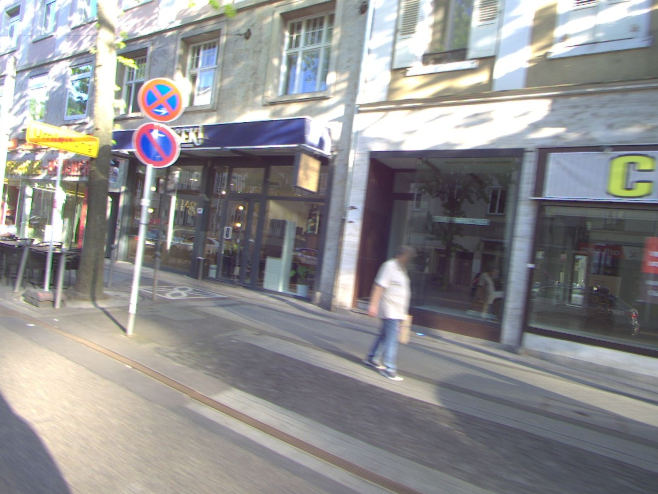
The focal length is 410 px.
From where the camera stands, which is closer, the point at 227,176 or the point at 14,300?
the point at 14,300

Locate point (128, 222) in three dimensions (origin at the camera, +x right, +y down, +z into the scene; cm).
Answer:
(-696, -83, 1443)

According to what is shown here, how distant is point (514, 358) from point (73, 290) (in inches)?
319

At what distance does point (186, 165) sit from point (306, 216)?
624cm

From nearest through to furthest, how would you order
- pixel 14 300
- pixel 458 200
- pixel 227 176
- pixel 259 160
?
pixel 14 300
pixel 259 160
pixel 227 176
pixel 458 200

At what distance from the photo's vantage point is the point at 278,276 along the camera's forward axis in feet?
35.0

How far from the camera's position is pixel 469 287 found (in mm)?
9238

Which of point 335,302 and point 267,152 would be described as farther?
point 267,152

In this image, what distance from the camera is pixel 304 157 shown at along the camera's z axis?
8.74 metres

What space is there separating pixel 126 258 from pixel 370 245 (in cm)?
951

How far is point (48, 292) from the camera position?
325 inches

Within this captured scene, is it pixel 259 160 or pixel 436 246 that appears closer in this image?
pixel 259 160

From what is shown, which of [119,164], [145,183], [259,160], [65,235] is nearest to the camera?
[259,160]

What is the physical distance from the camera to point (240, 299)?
32.4ft

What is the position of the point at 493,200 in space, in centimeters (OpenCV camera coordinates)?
(532, -145, 1294)

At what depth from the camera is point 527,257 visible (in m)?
7.04

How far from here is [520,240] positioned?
7093 millimetres

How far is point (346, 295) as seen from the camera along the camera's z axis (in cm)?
900

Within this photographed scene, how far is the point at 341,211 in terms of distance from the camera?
945 centimetres

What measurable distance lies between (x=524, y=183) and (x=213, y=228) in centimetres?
889

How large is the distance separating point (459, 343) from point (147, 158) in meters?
5.96

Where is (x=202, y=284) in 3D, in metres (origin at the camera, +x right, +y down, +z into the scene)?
(-3.54, 1.02, 11.59)

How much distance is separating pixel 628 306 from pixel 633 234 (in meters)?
1.96
